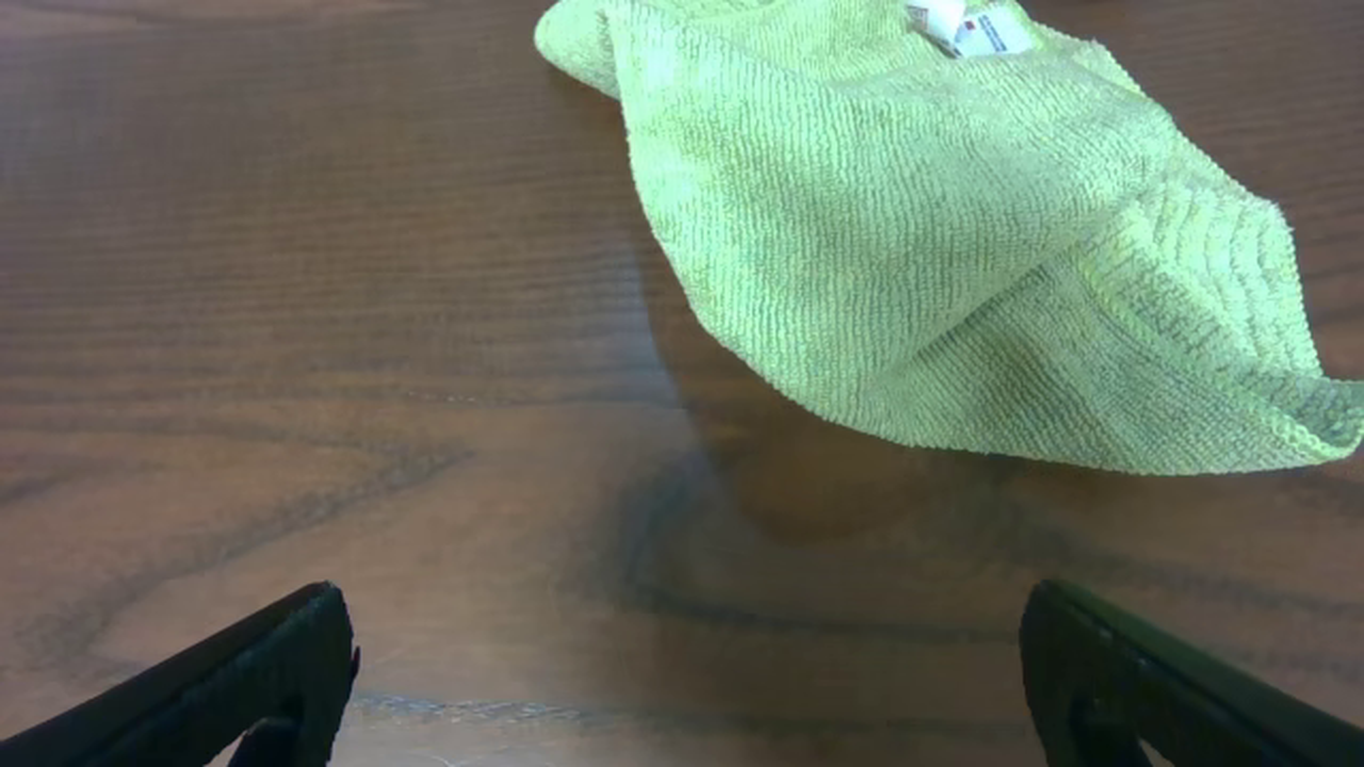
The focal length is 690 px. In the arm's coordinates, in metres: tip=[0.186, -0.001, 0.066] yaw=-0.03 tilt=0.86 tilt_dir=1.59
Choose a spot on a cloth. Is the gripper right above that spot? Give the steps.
Cloth: at (972, 256)
Spot straight below the gripper: (693, 662)
Gap right in the image ≈ 0.064 m
Gap up in the image ≈ 0.082 m
Image right, in the arm's axes = (cos(yaw), sin(yaw)) = (cos(-0.03), sin(-0.03)) = (1.000, -0.030)
Image up, in the arm's axes = (-sin(yaw), cos(yaw)) = (0.030, 1.000)
Move = gap right × image right + gap up × image up = 0.064 × (1.000, -0.030) + 0.082 × (0.030, 1.000) = (0.066, 0.080) m
Goal = tip + move = (0.186, -0.001) + (0.066, 0.080) = (0.252, 0.079) m
Length of the move = √(0.066² + 0.080²) = 0.104 m
Lined up (within 0.02 m)? 0.104 ≥ 0.02, so no
